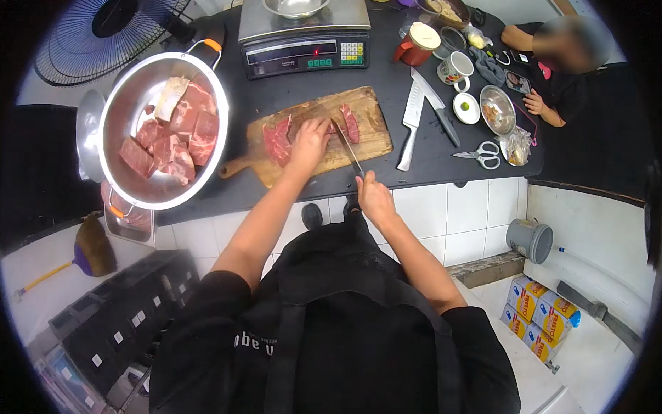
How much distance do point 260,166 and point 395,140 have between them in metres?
0.366

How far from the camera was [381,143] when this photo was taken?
536 mm

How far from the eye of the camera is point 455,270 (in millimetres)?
1384

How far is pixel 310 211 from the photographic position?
1323mm

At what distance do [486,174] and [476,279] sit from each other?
3.592 feet

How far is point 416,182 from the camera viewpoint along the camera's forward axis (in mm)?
576

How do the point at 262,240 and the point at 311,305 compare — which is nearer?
the point at 311,305

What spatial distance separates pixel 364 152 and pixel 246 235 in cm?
35.8

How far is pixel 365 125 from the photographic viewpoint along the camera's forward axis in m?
0.529

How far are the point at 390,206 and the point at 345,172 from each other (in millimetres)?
186

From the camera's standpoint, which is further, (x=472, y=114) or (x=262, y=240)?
(x=472, y=114)

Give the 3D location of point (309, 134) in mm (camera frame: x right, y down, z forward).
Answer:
(-45, -154, 445)

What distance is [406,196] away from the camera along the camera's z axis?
137.4cm

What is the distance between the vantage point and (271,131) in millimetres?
512

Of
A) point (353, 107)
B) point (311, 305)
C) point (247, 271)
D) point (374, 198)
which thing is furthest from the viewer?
point (353, 107)

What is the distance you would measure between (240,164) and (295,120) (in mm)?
187

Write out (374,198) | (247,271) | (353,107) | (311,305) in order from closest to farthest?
(311,305) < (247,271) < (374,198) < (353,107)

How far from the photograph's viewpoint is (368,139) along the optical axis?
53.3cm

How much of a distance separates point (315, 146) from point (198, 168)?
1.016 feet

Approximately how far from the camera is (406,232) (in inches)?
15.80

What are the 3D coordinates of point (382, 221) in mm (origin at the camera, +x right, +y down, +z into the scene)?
(101, 28, 417)

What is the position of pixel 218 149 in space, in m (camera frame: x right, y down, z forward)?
(-0.252, -0.133, 0.433)

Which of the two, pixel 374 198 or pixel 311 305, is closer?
pixel 311 305
